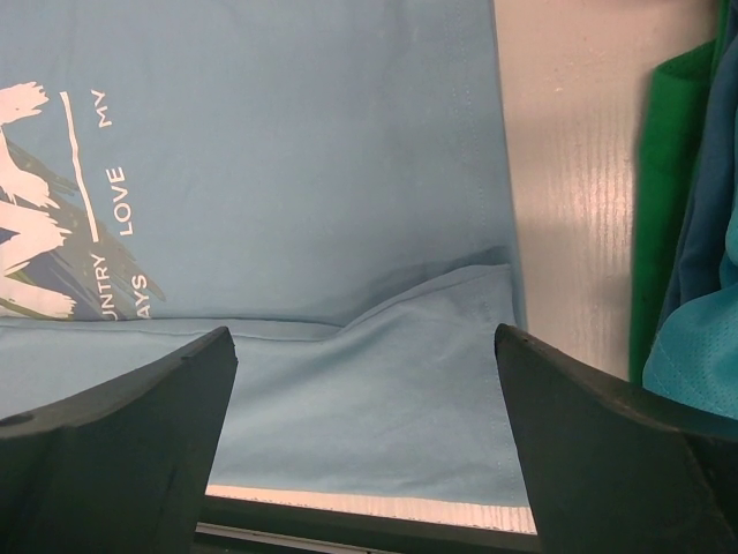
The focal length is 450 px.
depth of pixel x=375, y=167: 9 inches
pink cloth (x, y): pink cloth not found
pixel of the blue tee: x=709, y=231
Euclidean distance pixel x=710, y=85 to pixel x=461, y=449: 8 inches
